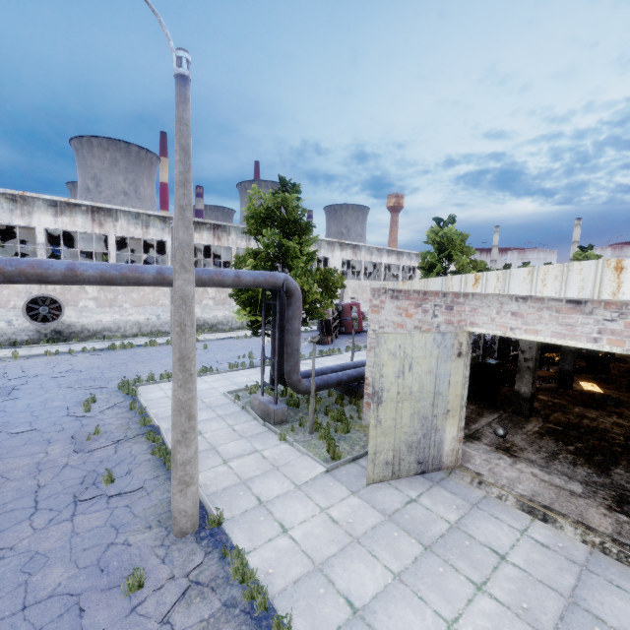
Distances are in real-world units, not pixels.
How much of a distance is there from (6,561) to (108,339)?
21402mm

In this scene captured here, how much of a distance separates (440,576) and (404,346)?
14.6ft

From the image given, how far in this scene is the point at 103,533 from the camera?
6266 mm

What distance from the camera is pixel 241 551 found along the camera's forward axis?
5.96 m

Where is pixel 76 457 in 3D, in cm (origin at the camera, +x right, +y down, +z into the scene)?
(-665, 397, 878)

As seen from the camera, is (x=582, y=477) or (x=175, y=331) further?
(x=582, y=477)

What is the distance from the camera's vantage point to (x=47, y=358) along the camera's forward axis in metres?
18.4

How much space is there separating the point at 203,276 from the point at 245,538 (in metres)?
6.51

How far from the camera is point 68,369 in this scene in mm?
16359

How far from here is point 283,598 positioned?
5125mm

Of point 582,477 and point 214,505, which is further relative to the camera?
point 582,477

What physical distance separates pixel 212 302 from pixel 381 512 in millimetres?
25281

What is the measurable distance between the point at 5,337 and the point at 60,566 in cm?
2220

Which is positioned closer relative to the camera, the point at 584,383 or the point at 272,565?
the point at 272,565

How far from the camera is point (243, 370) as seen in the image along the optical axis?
17609mm

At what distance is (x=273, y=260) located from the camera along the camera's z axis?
1239 cm

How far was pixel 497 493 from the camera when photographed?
25.8 ft

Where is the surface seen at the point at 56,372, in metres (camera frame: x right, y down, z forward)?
(-13.14, 2.93, 16.02)

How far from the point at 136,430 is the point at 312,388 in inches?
235

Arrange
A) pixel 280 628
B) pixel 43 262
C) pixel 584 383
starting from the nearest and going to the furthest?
pixel 280 628 < pixel 43 262 < pixel 584 383

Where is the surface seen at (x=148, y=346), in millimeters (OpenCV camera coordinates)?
(-11910, 2213, 22484)

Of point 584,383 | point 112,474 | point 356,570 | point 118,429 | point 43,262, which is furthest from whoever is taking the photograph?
point 584,383

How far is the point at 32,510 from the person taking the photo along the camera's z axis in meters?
6.78
